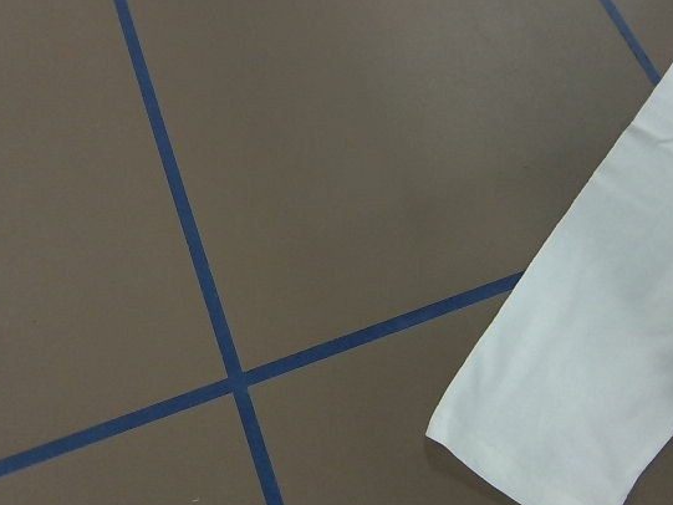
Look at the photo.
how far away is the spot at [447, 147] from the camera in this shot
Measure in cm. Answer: 45.3
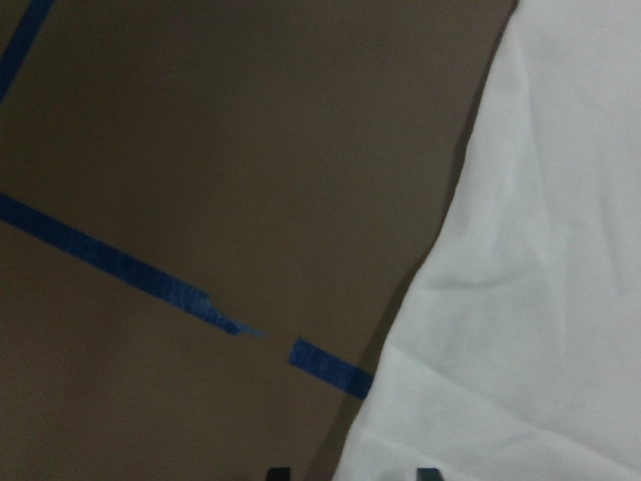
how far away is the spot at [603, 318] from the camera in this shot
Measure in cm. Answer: 16.8
